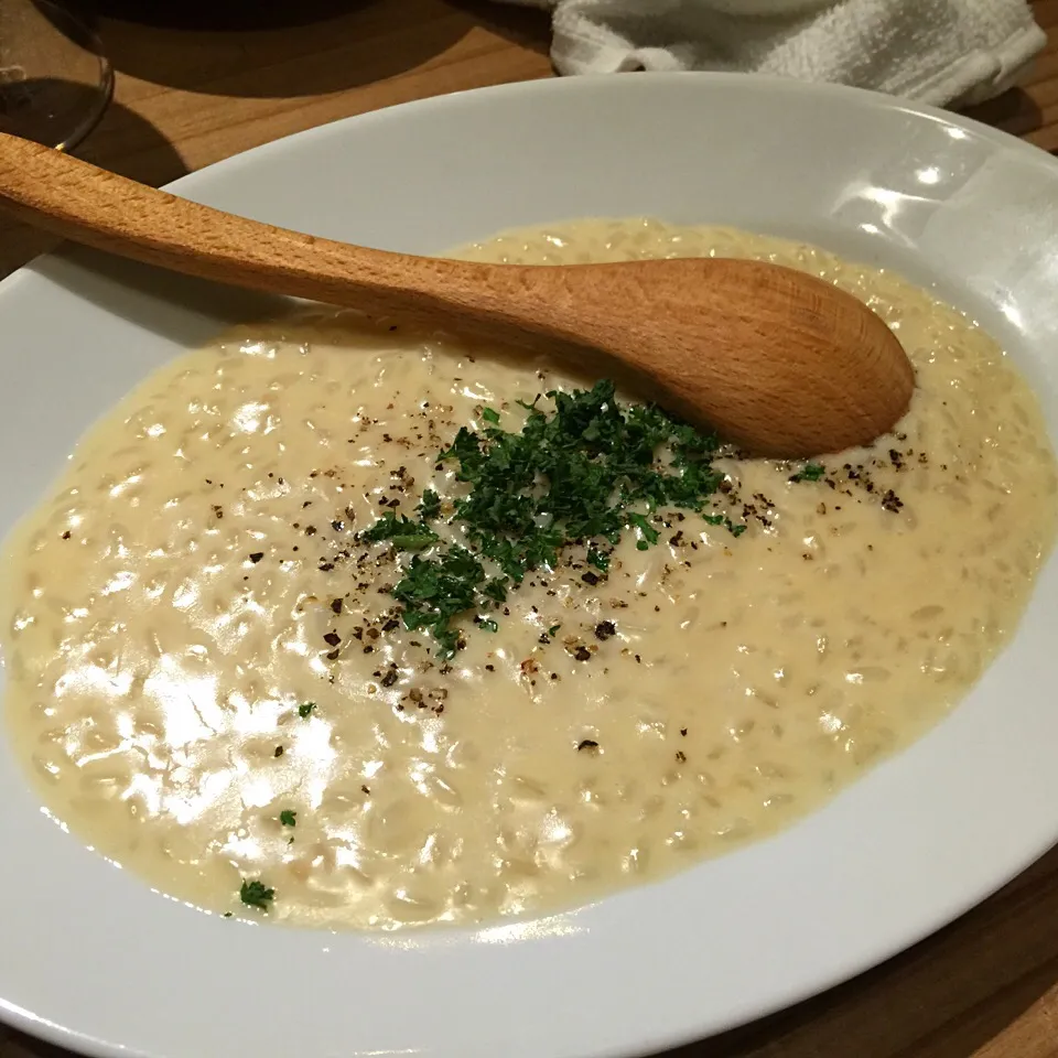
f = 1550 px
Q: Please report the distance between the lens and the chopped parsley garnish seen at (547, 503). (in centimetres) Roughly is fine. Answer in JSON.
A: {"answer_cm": 29}
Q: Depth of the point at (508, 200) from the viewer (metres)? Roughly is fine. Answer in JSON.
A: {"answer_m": 0.33}
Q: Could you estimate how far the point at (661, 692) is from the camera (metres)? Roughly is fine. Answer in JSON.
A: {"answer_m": 0.28}
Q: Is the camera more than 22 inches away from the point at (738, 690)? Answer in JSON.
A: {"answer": false}
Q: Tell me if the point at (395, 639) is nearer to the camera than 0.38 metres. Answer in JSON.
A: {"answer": true}
